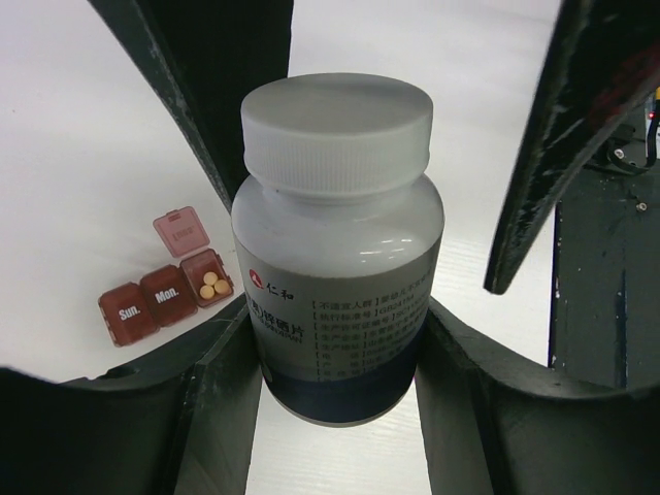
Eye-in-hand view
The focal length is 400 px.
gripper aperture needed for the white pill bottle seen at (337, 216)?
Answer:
4.3 cm
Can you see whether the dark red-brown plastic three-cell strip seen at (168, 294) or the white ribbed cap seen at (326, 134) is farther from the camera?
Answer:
The dark red-brown plastic three-cell strip
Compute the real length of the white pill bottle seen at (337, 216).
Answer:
8.9 cm
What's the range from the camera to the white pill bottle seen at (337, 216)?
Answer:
7.6 cm
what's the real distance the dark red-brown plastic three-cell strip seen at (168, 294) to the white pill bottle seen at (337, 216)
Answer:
23.9 cm
